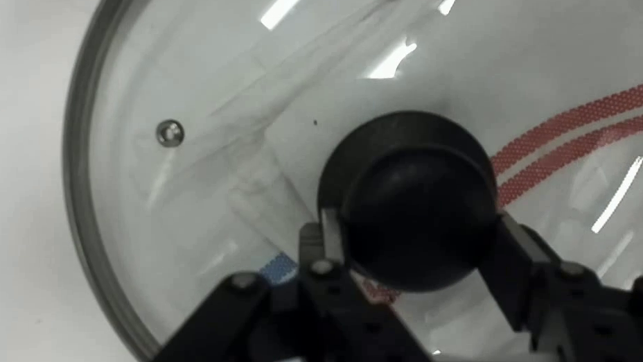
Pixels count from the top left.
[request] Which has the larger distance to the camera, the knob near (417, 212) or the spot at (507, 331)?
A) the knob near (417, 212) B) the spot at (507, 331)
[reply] B
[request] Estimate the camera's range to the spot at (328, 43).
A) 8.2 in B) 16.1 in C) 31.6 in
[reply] A
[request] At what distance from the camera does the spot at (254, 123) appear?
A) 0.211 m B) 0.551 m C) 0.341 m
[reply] A
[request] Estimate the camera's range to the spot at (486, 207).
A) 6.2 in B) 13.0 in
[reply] A
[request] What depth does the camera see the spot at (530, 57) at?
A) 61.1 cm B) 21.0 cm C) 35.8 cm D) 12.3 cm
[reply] B
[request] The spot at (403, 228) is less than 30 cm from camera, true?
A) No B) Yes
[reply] B
